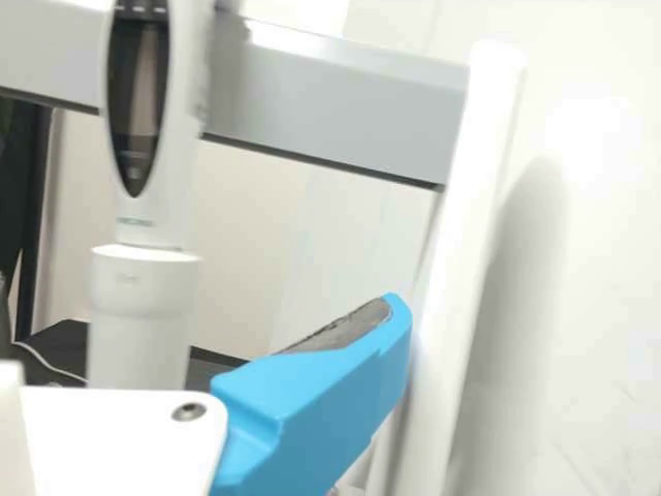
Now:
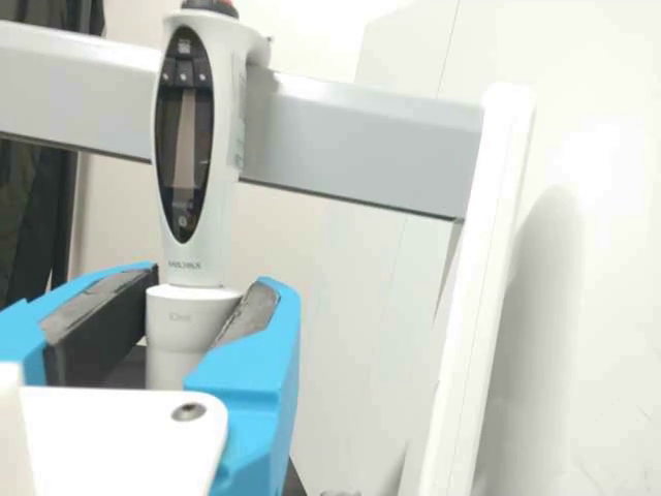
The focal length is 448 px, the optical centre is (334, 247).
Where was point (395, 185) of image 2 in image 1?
[373, 147]
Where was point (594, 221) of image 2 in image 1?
[581, 193]
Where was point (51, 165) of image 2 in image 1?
[24, 140]
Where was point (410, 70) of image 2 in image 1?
[396, 41]
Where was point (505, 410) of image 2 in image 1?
[482, 390]
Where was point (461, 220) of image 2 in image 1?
[442, 188]
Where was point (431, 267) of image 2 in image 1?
[411, 244]
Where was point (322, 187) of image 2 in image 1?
[296, 147]
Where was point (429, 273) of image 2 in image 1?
[409, 250]
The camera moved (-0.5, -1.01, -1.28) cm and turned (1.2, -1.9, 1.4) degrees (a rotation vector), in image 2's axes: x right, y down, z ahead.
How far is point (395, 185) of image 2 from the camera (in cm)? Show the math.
In image 1: (373, 147)
Lens distortion: small
With the camera's turn undone = (373, 147) rotated by (-1.2, 1.9, -1.4) degrees = (385, 155)
Shift in y = 155 − 185 = -30 px
Pixels from centre = 155 − 247 = -92 px
Depth = (focal length × move down − pixels from centre × move ahead) ÷ shift = (448 × (-1.01) − (-92) × (-1.28)) ÷ (-30) = (-452.48 − 117.76) ÷ (-30) = -570.24 ÷ (-30) = 19.0 cm
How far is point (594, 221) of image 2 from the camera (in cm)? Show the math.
In image 1: (581, 193)
Lens distortion: small
With the camera's turn undone = (581, 193) rotated by (-1.2, 1.9, -1.4) degrees = (599, 195)
Shift in y = 195 − 221 = -26 px
Pixels from centre = 195 − 247 = -52 px
Depth = (focal length × move down − pixels from centre × move ahead) ÷ shift = (448 × (-1.01) − (-52) × (-1.28)) ÷ (-26) = (-452.48 − 66.56) ÷ (-26) = -519.04 ÷ (-26) = 20.0 cm
